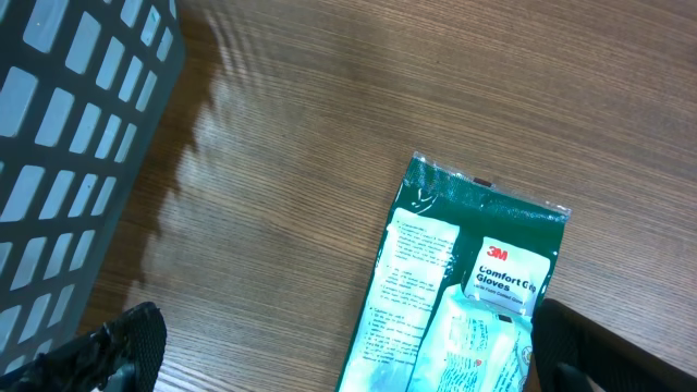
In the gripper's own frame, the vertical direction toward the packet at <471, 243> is down.
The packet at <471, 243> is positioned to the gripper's right.
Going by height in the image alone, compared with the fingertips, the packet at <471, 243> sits higher.
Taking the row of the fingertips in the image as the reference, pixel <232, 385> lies below it.
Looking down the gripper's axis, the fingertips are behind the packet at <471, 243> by 15.7 centimetres.
